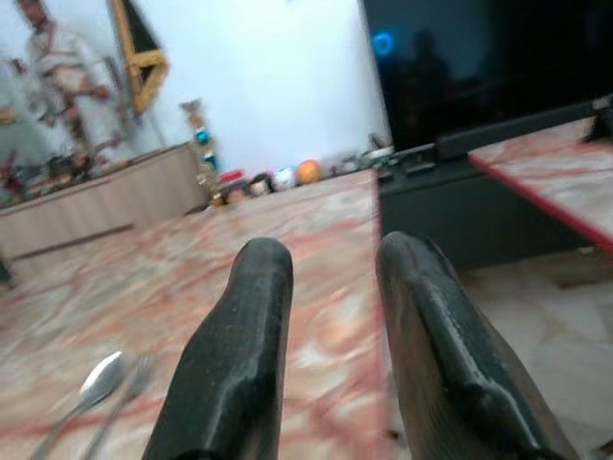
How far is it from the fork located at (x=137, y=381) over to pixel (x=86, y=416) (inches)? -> I'd say 2.1 in.
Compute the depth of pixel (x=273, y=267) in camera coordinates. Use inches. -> Approximately 3.3 in.
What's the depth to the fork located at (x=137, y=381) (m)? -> The depth is 0.409 m.
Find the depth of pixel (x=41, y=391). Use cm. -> Depth: 45.5 cm.
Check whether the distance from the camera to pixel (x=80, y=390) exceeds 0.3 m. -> yes
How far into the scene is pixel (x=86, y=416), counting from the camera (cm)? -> Approximately 38.3 cm.
